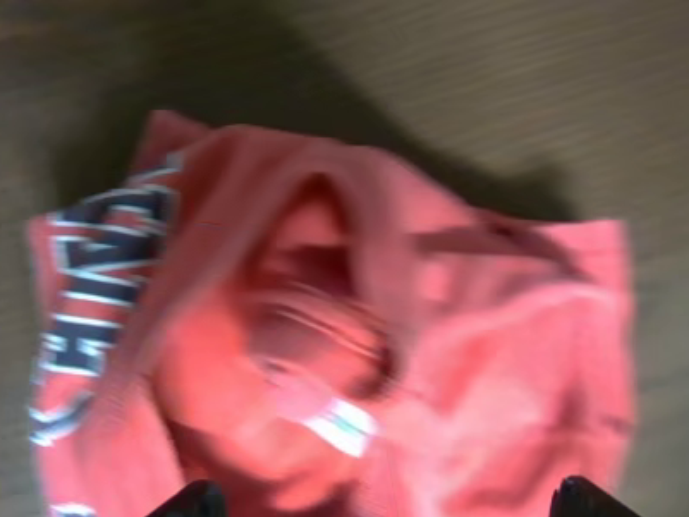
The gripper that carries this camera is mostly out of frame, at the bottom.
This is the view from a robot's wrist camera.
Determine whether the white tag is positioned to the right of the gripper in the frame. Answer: No.
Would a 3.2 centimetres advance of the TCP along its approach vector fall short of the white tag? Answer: Yes.
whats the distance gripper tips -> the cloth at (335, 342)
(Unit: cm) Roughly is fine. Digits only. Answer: 8
